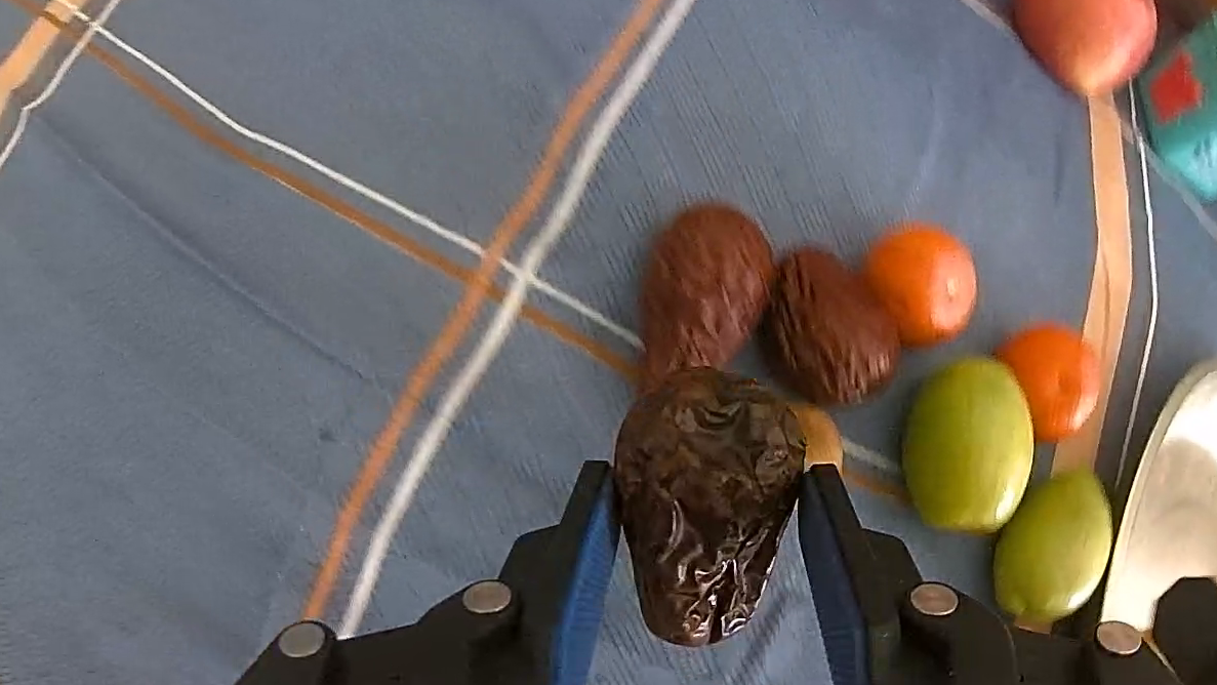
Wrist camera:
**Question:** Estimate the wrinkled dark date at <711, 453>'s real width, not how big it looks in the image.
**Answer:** About 3.1 centimeters.

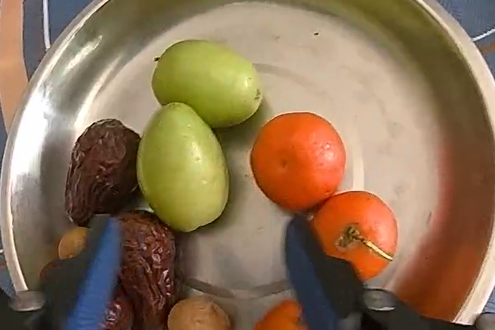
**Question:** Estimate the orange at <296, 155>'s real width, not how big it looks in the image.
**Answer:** About 3.7 centimeters.

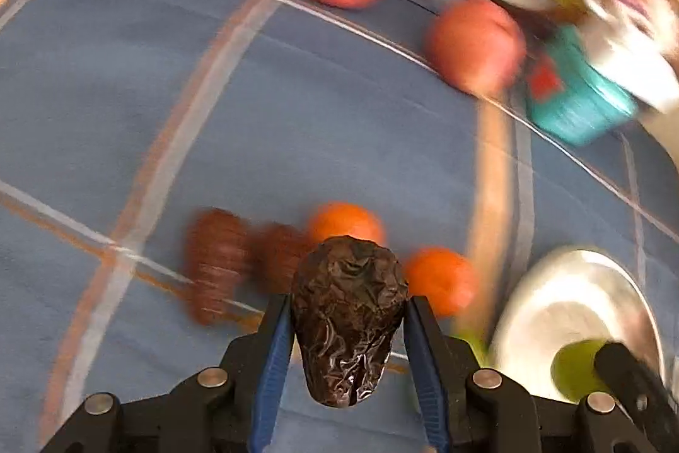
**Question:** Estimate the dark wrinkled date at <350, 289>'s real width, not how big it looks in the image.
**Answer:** About 3.1 centimeters.

